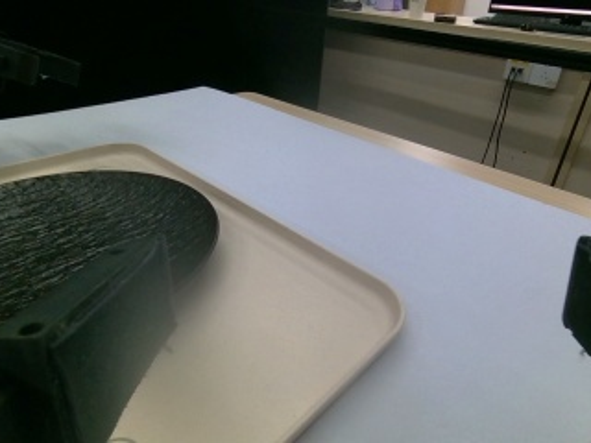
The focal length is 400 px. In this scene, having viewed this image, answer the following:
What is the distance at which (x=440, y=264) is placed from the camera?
29.8 centimetres

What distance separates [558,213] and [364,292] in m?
0.24

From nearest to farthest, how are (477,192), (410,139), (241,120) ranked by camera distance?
(477,192) < (241,120) < (410,139)

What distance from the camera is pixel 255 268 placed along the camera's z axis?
29.0 centimetres

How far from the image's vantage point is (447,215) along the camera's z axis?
36.4 centimetres

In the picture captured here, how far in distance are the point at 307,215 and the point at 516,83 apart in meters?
1.33

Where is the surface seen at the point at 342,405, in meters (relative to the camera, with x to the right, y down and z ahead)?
(0.024, 0.093, 0.201)

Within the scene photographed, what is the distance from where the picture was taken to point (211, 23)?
1059 millimetres

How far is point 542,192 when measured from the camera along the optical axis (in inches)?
17.97

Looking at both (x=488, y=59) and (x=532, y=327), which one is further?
(x=488, y=59)

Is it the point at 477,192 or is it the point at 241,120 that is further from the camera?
the point at 241,120

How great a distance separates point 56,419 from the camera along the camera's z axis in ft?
0.19

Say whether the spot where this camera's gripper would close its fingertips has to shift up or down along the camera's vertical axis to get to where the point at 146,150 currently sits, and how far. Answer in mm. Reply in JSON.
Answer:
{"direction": "up", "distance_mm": 81}

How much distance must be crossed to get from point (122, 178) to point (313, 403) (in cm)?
25.6

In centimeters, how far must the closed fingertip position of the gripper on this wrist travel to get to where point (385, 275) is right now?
18.4

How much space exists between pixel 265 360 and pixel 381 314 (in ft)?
0.26

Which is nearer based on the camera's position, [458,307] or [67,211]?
[458,307]

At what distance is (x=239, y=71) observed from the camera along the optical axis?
1180mm

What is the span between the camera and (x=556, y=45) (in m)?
1.04

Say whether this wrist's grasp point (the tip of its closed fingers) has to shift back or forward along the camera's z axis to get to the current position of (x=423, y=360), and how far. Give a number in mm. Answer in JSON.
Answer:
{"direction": "forward", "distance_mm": 112}

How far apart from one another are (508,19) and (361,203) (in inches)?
52.51

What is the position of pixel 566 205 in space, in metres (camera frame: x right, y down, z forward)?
(0.306, -0.018, 0.427)

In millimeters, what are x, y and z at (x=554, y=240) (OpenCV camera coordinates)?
(226, 17, 329)

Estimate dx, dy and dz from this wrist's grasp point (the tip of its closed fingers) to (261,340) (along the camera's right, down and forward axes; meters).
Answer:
(-0.038, 0.062, 0.123)

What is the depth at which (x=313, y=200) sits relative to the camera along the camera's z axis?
382 mm

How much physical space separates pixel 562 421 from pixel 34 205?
1.247 ft

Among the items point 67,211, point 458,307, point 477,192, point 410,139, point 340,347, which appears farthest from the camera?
point 410,139
